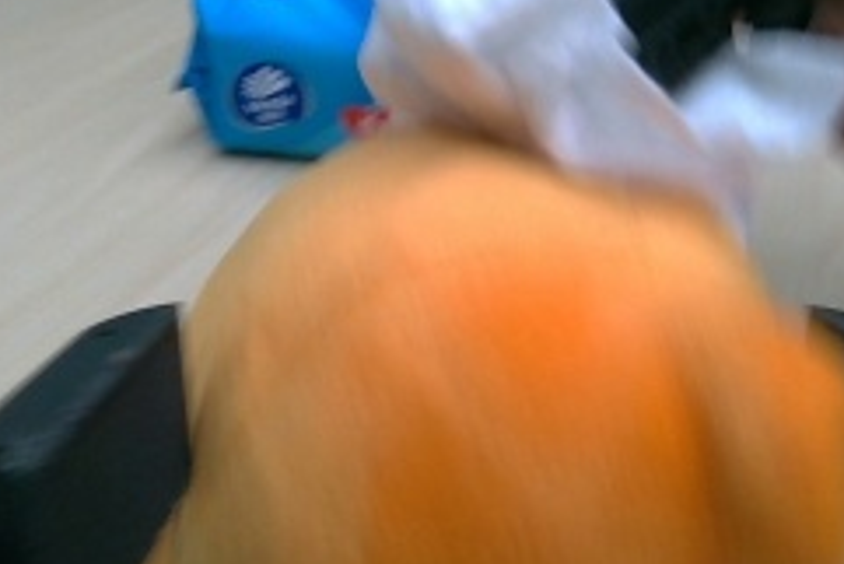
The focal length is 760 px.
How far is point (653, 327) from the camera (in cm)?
7.3
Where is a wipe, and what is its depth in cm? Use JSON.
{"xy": [495, 57], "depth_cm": 9.8}
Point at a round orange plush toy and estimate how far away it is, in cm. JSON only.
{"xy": [537, 509], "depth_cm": 7.3}
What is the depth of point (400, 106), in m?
0.12
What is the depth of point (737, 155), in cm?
10.9
